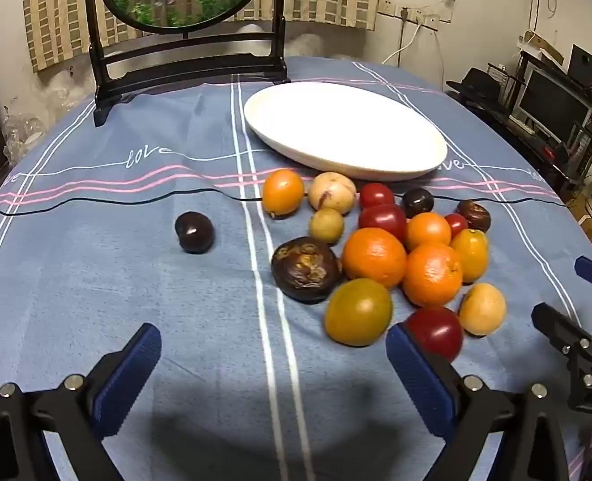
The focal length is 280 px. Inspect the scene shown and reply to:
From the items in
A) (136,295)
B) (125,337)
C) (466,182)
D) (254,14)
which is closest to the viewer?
(125,337)

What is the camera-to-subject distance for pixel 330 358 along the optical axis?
151mm

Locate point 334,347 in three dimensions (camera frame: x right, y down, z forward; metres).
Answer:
(0.024, 0.064, 0.155)

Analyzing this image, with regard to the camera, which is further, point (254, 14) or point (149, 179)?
point (254, 14)

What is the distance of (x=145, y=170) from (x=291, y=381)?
0.804 ft

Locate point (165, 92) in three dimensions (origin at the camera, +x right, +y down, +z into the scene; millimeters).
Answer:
(-239, -281, 421)

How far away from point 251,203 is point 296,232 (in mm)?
51

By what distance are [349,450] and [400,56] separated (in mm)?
1404

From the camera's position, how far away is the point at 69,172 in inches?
9.77

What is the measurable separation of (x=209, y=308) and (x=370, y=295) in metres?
0.099

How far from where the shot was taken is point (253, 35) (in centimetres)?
39.7

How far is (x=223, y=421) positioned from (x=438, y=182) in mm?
308

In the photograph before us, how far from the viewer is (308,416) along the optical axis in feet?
0.416

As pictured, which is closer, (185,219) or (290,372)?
(290,372)

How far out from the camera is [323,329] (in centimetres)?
16.4

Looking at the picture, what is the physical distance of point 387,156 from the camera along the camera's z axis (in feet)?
1.000

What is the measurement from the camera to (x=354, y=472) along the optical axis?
0.344 ft

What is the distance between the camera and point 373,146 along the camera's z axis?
0.318m

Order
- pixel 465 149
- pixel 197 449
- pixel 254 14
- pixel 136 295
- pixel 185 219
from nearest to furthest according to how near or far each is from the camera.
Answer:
pixel 197 449, pixel 136 295, pixel 185 219, pixel 465 149, pixel 254 14

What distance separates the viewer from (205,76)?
429 mm

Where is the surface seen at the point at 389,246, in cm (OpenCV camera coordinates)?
(5.9, 0.4, 16.6)

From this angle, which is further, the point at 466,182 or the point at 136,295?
the point at 466,182

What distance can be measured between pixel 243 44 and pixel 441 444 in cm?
125.3
